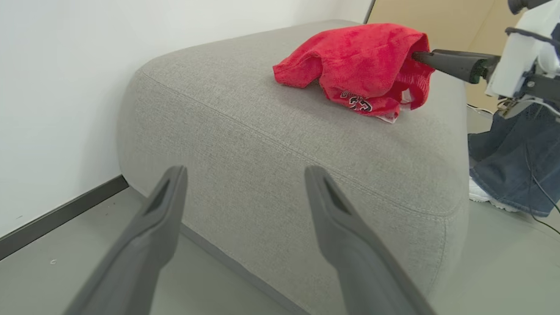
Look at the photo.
- 3D distance between the spot at pixel (223, 10) and the grey seat located at (289, 153): 45.5 cm
- distant one of the spot at pixel (91, 227), the grey seat located at (289, 153): the spot at pixel (91, 227)
- the spot at pixel (146, 68) distance from lens: 46.8 cm
